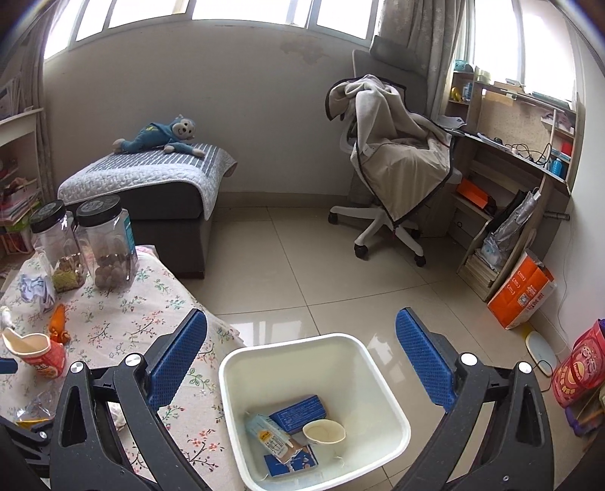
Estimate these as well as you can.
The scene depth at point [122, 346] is 24.8cm.
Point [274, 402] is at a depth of 40.7cm.
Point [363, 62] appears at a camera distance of 89.2cm.
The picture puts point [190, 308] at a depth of 35.2cm.
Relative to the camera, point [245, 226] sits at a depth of 111.1cm.
